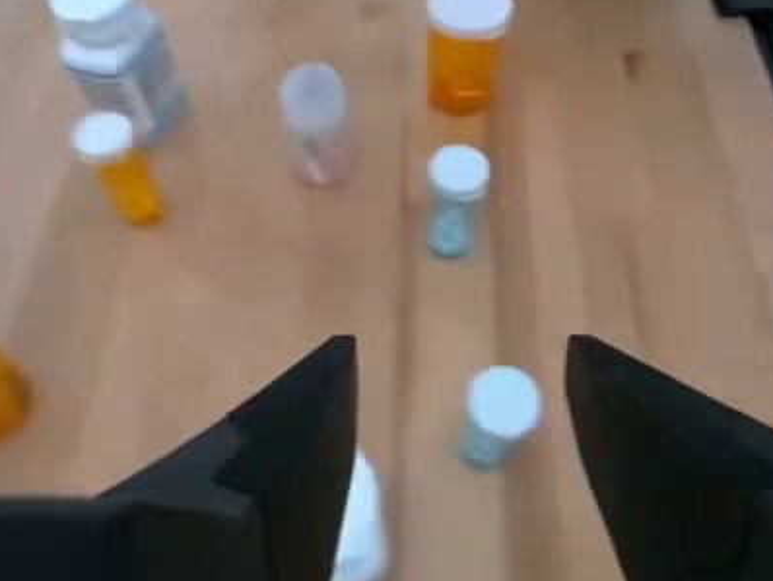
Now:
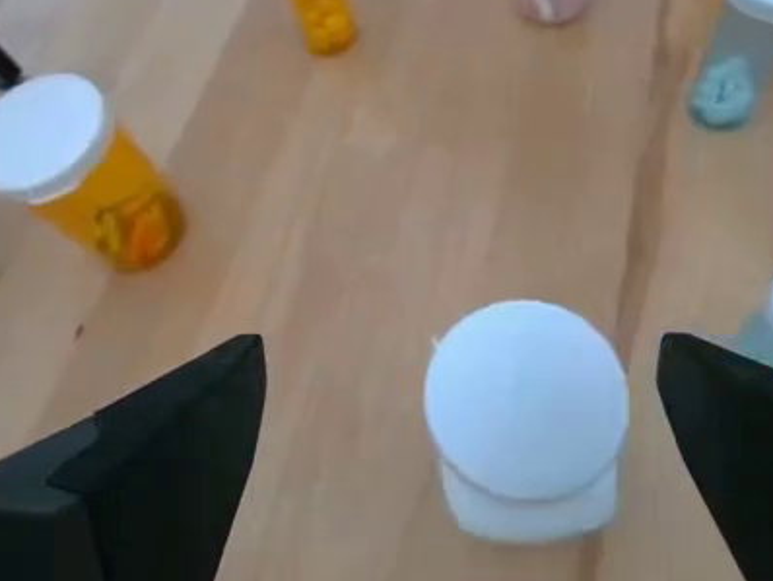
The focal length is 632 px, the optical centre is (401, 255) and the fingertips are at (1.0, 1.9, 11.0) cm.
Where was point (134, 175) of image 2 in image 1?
out of view
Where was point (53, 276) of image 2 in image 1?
out of view
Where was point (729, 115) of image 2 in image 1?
[454, 250]
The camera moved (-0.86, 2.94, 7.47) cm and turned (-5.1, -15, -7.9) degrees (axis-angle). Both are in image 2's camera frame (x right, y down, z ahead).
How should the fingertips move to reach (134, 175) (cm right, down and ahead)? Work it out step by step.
Match in image 1: out of view, so can't triangulate
Depth ≈ 21.4 cm
Right of the camera = (x − centre x) × depth ÷ focal length = (134 − 401) × 21.4 ÷ 632 = -9.0 cm
Down from the camera = (y − centre y) × depth ÷ focal length = (175 − 255) × 21.4 ÷ 632 = -2.7 cm
Offset = (right, down, depth) − fingertips = (-9.0, -2.7, 21.4) − (1.0, 1.9, 11.0) = (-10.0, -4.6, 10.4) cm
Between the fingers? no
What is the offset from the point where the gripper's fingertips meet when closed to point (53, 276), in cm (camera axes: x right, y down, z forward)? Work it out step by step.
Match in image 1: out of view, so can't triangulate
Depth ≈ 24.7 cm
Right of the camera = (x − centre x) × depth ÷ focal length = (53 − 401) × 24.7 ÷ 632 = -13.6 cm
Down from the camera = (y − centre y) × depth ÷ focal length = (276 − 255) × 24.7 ÷ 632 = 0.8 cm
Offset = (right, down, depth) − fingertips = (-13.6, 0.8, 24.7) − (1.0, 1.9, 11.0) = (-14.6, -1.1, 13.7) cm
Between the fingers? no
